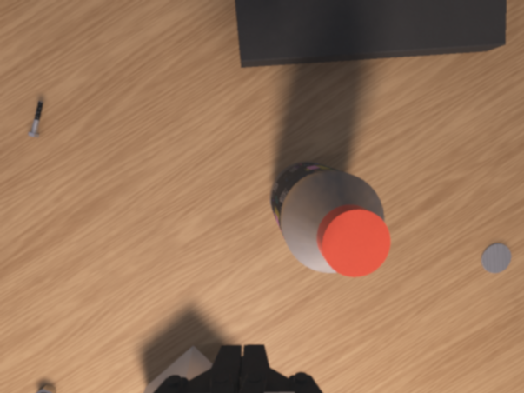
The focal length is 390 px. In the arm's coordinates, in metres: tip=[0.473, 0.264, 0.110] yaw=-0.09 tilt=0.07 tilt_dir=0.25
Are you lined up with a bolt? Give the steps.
Bolt: at (36, 120)
Spot straight below the gripper: (241, 252)
Gap right in the image ≈ -0.138 m
Gap up in the image ≈ 0.099 m
Image right, in the arm's axes = (cos(yaw), sin(yaw)) = (cos(-0.09), sin(-0.09)) = (0.996, -0.090)
Image up, in the arm's axes = (-sin(yaw), cos(yaw)) = (0.090, 0.996)
Move = gap right × image right + gap up × image up = -0.138 × (0.996, -0.090) + 0.099 × (0.090, 0.996) = (-0.129, 0.111) m
New position = tip + move = (0.473, 0.264) + (-0.129, 0.111) = (0.344, 0.375) m
Distance to move = √((-0.129)² + 0.111²) = 0.170 m
Lined up (within 0.02 m)? 0.170 ≥ 0.02, so no
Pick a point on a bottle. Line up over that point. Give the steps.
Bottle: at (330, 219)
Spot straight below the gripper: (241, 252)
Gap right in the image ≈ 0.039 m
Gap up in the image ≈ 0.053 m
Image right, in the arm's axes = (cos(yaw), sin(yaw)) = (cos(-0.09), sin(-0.09)) = (0.996, -0.090)
Image up, in the arm's axes = (-sin(yaw), cos(yaw)) = (0.090, 0.996)
Move = gap right × image right + gap up × image up = 0.039 × (0.996, -0.090) + 0.053 × (0.090, 0.996) = (0.044, 0.049) m
New position = tip + move = (0.473, 0.264) + (0.044, 0.049) = (0.517, 0.313) m
Distance to move = √(0.044² + 0.049²) = 0.066 m
Already lined up (within 0.02 m)? 0.066 ≥ 0.02, so no
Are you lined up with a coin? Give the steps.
Coin: at (495, 257)
Spot straight below the gripper: (241, 252)
Gap right in the image ≈ 0.209 m
Gap up in the image ≈ -0.010 m
Image right, in the arm's axes = (cos(yaw), sin(yaw)) = (cos(-0.09), sin(-0.09)) = (0.996, -0.090)
Image up, in the arm's axes = (-sin(yaw), cos(yaw)) = (0.090, 0.996)
Move = gap right × image right + gap up × image up = 0.209 × (0.996, -0.090) + (-0.010) × (0.090, 0.996) = (0.207, -0.029) m
New position = tip + move = (0.473, 0.264) + (0.207, -0.029) = (0.680, 0.235) m
Distance to move = √(0.207² + (-0.029)²) = 0.209 m
Lined up (within 0.02 m)? 0.209 ≥ 0.02, so no
